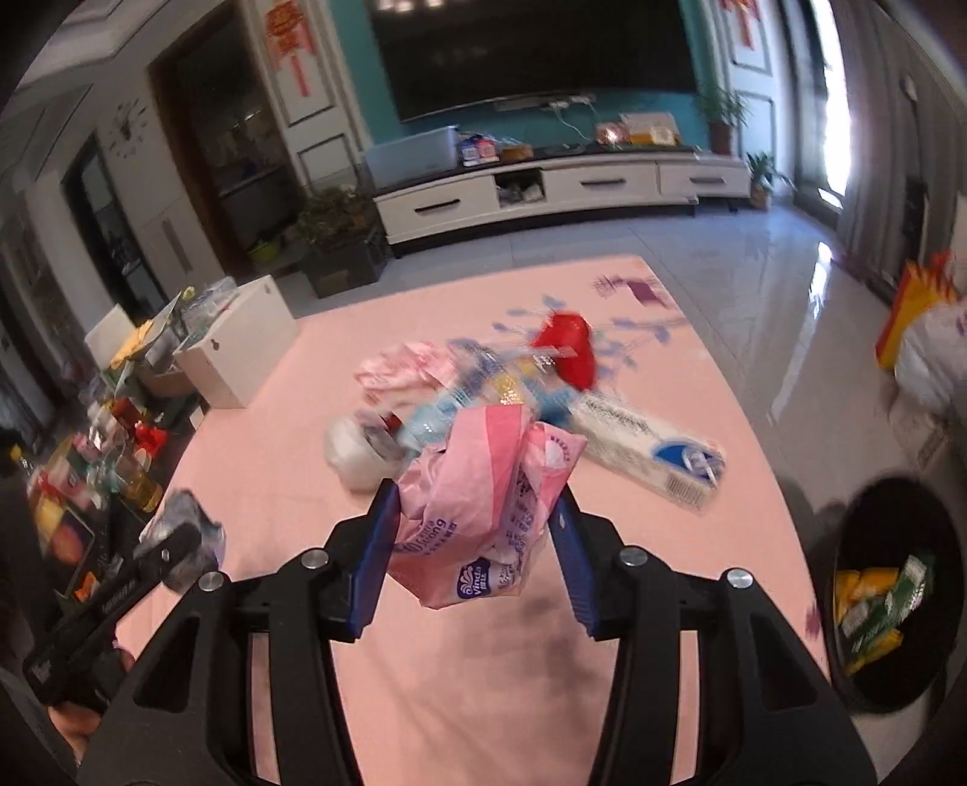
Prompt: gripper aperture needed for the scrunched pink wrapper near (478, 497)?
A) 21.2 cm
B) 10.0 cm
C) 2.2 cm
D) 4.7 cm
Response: D

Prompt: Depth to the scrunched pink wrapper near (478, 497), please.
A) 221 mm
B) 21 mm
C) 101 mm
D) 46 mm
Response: C

